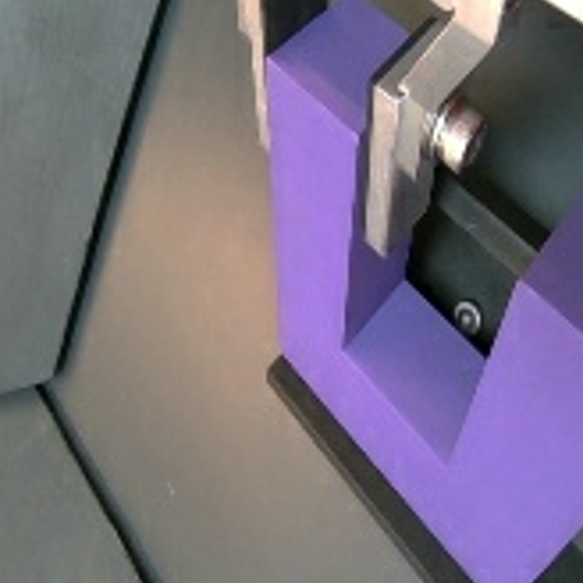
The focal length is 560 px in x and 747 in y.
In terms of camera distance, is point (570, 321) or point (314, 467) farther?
point (314, 467)

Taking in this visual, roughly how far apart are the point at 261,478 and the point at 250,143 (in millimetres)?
118

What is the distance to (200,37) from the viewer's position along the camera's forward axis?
27.3cm

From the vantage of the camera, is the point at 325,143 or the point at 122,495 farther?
the point at 122,495

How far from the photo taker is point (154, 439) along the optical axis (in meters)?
0.307

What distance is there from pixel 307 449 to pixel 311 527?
26 mm

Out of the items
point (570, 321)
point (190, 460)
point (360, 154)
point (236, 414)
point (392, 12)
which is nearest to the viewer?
point (570, 321)

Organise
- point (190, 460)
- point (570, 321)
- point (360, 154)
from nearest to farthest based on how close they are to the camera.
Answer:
1. point (570, 321)
2. point (360, 154)
3. point (190, 460)

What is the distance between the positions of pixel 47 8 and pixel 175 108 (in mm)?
72

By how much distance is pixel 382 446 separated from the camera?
7.02 inches

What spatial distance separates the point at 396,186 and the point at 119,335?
0.770 feet

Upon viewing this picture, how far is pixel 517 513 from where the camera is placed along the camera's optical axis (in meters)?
0.137

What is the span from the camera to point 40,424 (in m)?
0.354

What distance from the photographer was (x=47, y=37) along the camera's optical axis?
0.924 ft

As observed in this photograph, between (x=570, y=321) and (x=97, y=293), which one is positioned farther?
(x=97, y=293)

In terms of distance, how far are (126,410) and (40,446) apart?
70 millimetres

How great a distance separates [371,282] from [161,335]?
0.167 meters

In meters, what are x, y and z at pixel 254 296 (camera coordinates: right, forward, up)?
(-0.017, 0.260, -0.002)

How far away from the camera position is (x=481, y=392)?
0.126m

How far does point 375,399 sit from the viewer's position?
0.170m

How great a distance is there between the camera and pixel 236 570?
27.5cm

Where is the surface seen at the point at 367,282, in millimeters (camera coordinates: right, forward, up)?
(22, 160, 2)

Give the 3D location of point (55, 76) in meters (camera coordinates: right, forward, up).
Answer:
(-0.122, 0.288, 0.084)
